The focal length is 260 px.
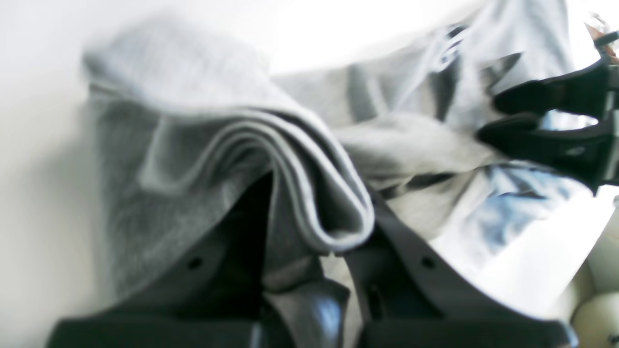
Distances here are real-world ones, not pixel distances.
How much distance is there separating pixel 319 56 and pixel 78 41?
0.152 metres

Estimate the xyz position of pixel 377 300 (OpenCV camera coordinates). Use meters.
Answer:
(0.018, 0.034, 0.073)

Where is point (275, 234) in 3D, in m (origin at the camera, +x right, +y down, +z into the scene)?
(-0.013, 0.020, 0.089)

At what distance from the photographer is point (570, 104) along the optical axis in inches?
8.49

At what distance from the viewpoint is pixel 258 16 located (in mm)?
192

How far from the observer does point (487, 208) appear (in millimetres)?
216

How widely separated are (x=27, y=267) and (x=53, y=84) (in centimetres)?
9.9

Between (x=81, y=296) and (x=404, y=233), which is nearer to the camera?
(x=404, y=233)

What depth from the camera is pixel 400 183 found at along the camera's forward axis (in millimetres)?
172

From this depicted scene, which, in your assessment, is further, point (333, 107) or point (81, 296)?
point (333, 107)

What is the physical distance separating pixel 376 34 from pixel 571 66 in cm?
23.6

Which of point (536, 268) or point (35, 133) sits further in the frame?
point (536, 268)

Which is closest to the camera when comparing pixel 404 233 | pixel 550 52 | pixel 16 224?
pixel 404 233

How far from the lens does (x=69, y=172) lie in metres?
0.140

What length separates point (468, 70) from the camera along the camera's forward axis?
233 mm

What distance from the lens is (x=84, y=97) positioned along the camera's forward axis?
0.489 feet

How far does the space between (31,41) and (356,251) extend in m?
0.210

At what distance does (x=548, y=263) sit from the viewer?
28.8 centimetres

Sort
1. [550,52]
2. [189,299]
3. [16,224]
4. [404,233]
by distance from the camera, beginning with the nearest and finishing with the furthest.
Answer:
1. [189,299]
2. [404,233]
3. [16,224]
4. [550,52]

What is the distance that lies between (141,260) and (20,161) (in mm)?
86

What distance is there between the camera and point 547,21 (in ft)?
0.913

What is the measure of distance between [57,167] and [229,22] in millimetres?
136

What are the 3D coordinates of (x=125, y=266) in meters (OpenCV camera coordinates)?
(-0.092, 0.044, 0.126)
